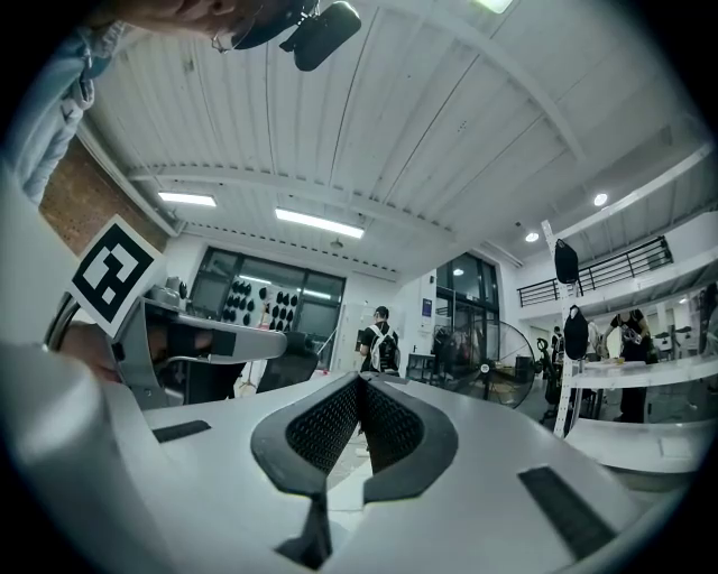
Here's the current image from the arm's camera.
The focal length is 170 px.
- Please tell me the depth of the spot at (231, 333) as seen from the camera. Report lengths in meters. Reply in plain English.
- The camera is separated from the spot at (231, 333) by 0.11 metres.
- Please estimate how far the spot at (233, 185) lies from the spot at (431, 238). Report lengths in meters. Reply in plain English.
- The vector from the spot at (233, 185) to the spot at (431, 238) has a length of 3.16 metres.
- Of the spot at (431, 238) and the spot at (413, 275), which is a longer way from the camera? Reply in plain English.
- Out of the spot at (431, 238) and the spot at (413, 275), the one further from the camera is the spot at (413, 275).
- Check whether the spot at (438, 239) lies at a greater depth than the spot at (503, 314). Yes or no?
- no
- What's the distance to the spot at (346, 275) from the camera position? Report lengths in meters. Reply in plain English.
- The spot at (346, 275) appears at a camera distance of 3.88 metres.
